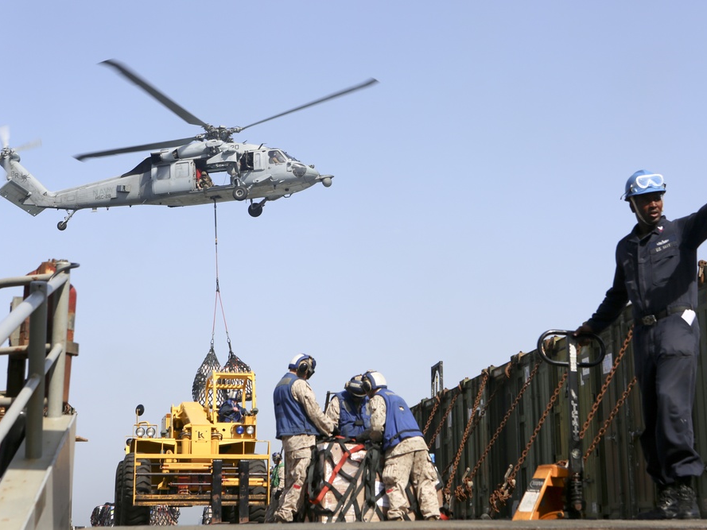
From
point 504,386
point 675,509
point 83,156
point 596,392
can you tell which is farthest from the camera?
point 83,156

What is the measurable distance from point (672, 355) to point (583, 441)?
12.8ft

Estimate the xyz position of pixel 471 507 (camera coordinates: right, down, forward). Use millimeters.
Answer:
(1342, 2748, 12035)

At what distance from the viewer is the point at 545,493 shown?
5861 mm

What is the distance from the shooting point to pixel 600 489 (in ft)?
27.3

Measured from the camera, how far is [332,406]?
9784mm

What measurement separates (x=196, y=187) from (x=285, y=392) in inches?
880

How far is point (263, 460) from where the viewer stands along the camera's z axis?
640 inches

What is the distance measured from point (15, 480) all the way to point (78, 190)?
33078 mm

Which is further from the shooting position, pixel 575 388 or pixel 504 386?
pixel 504 386

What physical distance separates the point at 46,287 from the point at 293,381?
596cm

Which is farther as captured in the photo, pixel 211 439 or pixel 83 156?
pixel 83 156

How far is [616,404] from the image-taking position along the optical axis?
25.6 feet

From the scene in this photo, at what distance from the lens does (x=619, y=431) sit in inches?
315

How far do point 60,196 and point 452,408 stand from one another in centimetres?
2596

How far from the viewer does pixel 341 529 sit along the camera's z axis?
3661 mm

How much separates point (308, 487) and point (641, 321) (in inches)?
179

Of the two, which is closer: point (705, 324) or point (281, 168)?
point (705, 324)

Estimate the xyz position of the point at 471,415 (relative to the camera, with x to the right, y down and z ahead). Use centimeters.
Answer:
(133, 171, 1205)

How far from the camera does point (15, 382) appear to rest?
3898 mm

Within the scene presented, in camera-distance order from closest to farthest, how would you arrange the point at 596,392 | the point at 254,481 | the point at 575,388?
the point at 575,388, the point at 596,392, the point at 254,481

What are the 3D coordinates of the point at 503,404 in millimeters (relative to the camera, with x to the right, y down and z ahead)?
(1544, 1446, 10970)

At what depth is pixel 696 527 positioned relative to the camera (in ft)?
12.0
